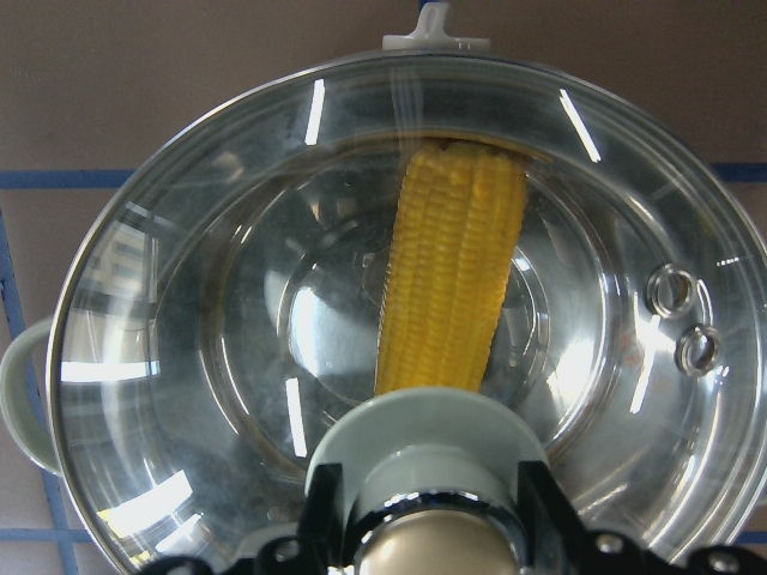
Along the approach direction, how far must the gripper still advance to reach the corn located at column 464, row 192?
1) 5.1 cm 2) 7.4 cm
1
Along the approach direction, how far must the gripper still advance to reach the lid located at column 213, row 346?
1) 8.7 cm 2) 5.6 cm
1
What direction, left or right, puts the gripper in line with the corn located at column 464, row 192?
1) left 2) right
2
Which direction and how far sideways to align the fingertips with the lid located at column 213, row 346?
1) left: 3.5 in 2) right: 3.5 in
1
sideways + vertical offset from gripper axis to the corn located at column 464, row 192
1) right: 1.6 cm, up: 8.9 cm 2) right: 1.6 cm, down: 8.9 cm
1
